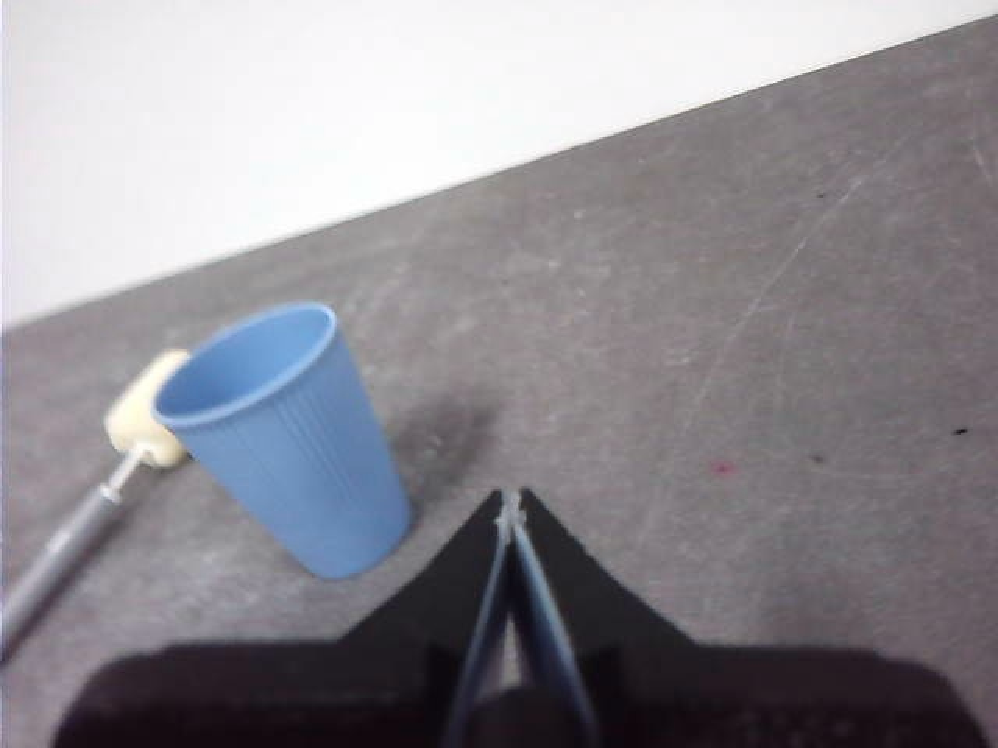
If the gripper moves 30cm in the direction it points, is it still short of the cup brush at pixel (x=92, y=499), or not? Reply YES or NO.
NO

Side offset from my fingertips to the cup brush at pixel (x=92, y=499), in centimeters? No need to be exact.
Just about 25cm left.

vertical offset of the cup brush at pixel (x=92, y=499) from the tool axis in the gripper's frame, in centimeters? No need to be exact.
It's 15cm down in the gripper's frame.

